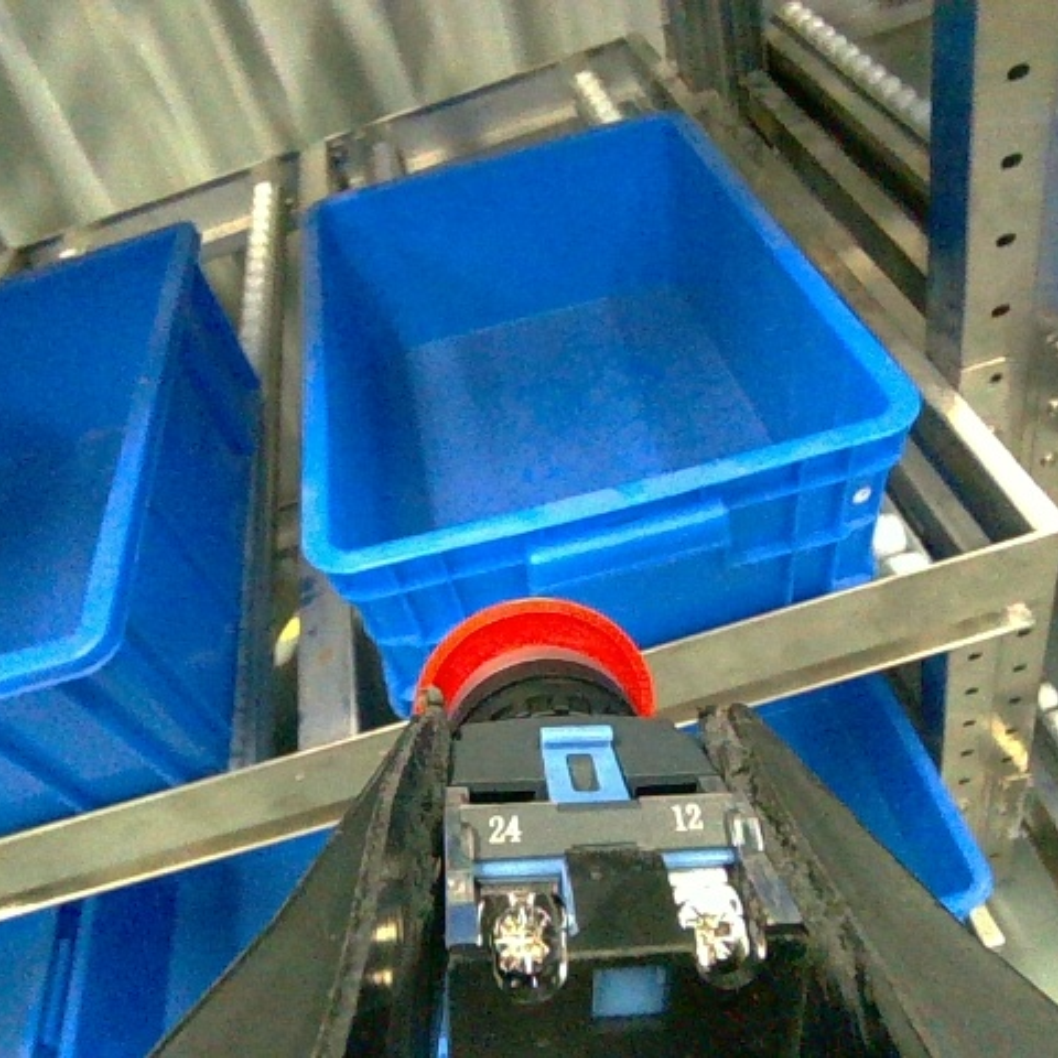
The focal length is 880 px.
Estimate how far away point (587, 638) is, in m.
0.113
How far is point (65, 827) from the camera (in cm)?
50.9
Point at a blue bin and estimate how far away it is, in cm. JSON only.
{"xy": [594, 391], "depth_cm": 75.6}
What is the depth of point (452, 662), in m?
0.110
